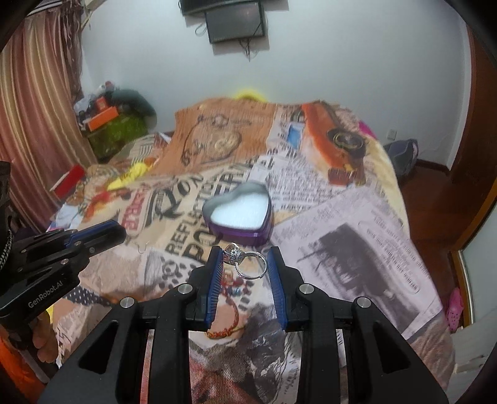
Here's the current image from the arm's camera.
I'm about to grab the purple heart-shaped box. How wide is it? 9.0 cm
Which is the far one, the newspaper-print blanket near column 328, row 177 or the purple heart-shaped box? the newspaper-print blanket
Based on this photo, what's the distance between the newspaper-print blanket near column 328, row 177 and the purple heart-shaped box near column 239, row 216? 19.3 cm
